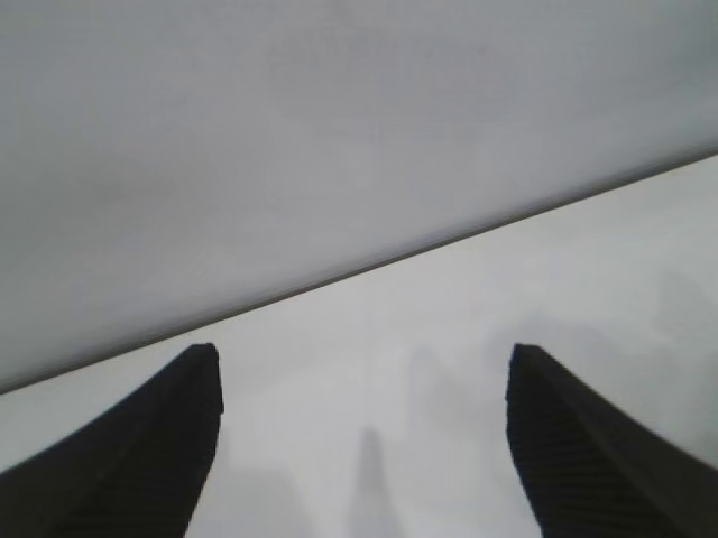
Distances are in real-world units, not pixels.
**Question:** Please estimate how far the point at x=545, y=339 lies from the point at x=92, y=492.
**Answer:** about 12.4 inches

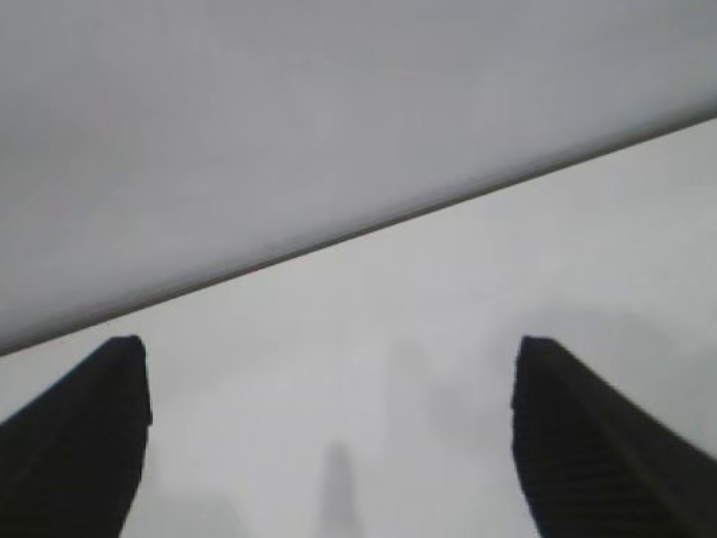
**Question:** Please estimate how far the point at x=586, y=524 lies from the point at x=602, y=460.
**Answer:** about 0.4 inches

